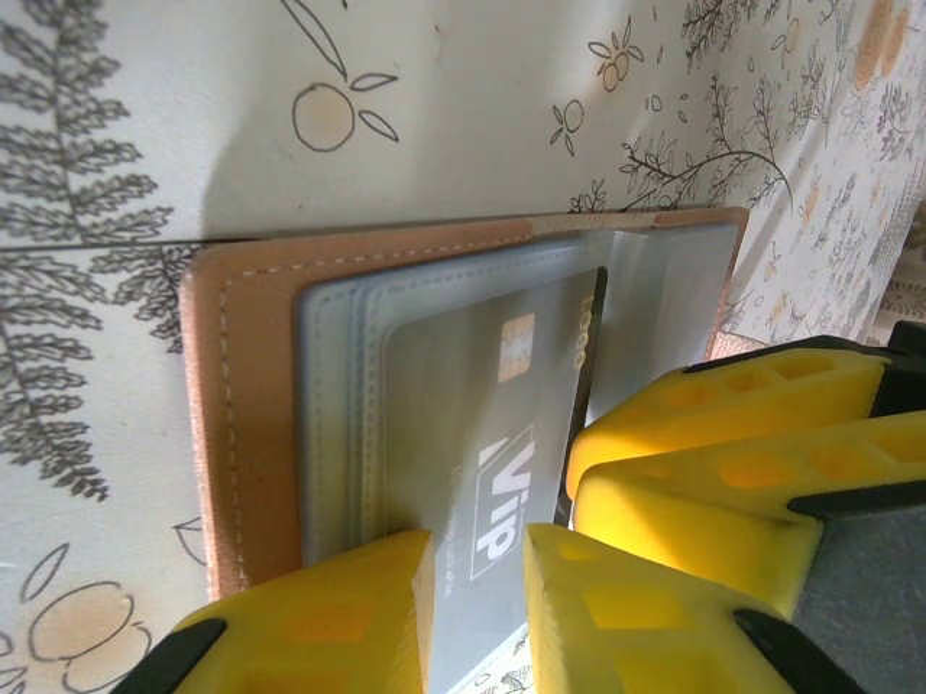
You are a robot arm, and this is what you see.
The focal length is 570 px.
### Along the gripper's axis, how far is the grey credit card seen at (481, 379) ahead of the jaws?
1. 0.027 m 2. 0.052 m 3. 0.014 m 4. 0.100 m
3.

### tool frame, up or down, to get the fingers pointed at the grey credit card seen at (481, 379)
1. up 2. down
1.

